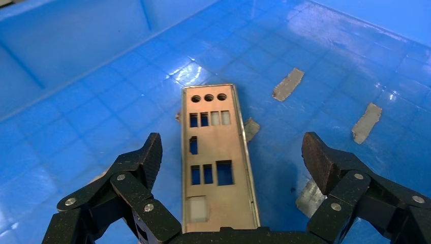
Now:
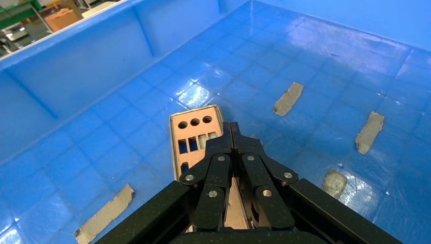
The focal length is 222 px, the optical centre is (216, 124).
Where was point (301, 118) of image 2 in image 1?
[299, 105]
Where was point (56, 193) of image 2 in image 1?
[40, 165]
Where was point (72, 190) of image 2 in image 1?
[58, 163]
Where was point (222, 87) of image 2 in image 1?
[221, 67]
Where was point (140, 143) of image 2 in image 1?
[132, 119]
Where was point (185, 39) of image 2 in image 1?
[185, 16]
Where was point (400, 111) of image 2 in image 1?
[397, 104]
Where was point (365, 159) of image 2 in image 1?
[361, 149]
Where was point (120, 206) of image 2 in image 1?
hidden
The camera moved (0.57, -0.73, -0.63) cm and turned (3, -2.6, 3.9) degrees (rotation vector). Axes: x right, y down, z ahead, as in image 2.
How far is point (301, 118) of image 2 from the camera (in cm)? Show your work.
Same point in image 1: (299, 105)
Lens distortion: small
With the camera's turn undone = (299, 105) rotated by (-3, 2.6, -3.9) degrees = (309, 110)
Disparity in x = 309 − 301 = 8 px, too small to triangulate
Estimated depth ≈ 20.8 cm
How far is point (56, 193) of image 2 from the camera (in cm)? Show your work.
Same point in image 1: (40, 165)
Lens distortion: small
With the camera's turn undone = (40, 165) rotated by (-3, 2.6, -3.9) degrees = (57, 187)
Disparity in y = 187 − 193 = -6 px, too small to triangulate
Estimated depth ≈ 19.0 cm
